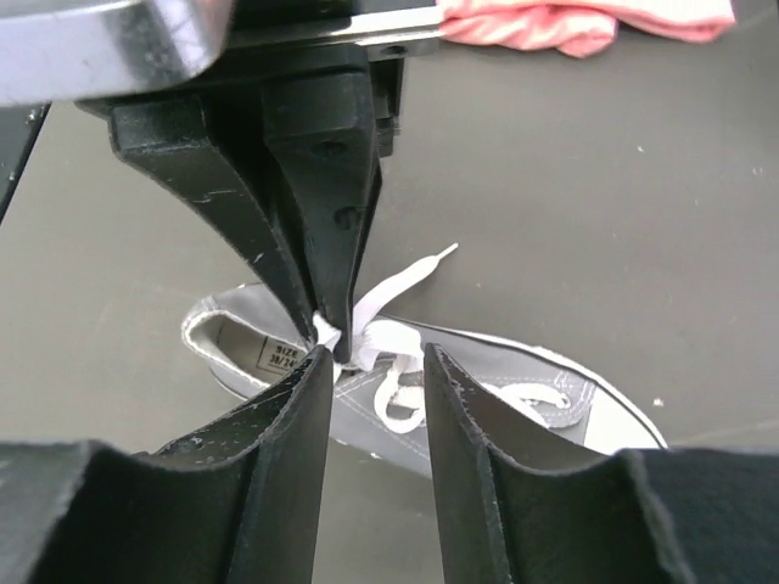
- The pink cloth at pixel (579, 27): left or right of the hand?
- right
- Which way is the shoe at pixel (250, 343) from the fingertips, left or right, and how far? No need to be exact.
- left: 7 centimeters
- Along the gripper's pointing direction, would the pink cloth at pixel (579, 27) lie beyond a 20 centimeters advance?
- yep
